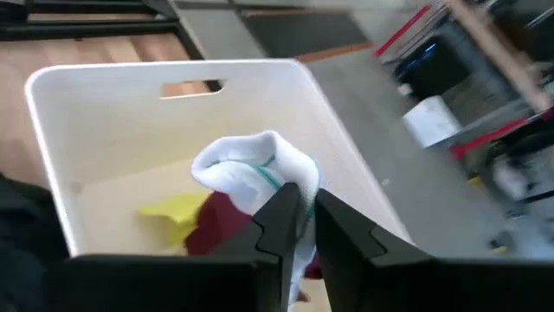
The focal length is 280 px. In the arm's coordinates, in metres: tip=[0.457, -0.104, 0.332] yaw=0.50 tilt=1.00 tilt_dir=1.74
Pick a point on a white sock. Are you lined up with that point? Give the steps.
White sock: pixel (255, 177)
Spot straight below the gripper: (303, 205)
Gap right in the image ≈ -0.017 m
Gap up in the image ≈ 0.014 m
Image right, in the arm's axes = (cos(yaw), sin(yaw)) = (cos(0.50), sin(0.50)) = (0.878, 0.479)
Image up, in the arm's axes = (-sin(yaw), cos(yaw)) = (-0.479, 0.878)
Move = gap right · image right + gap up · image up = -0.017 · (0.878, 0.479) + 0.014 · (-0.479, 0.878) = (-0.022, 0.004) m
Goal = tip + move = (0.457, -0.104) + (-0.022, 0.004) = (0.435, -0.100) m
Length of the move = √((-0.022)² + 0.004²) = 0.022 m
Lined up (within 0.02 m)? 0.022 ≥ 0.02, so no
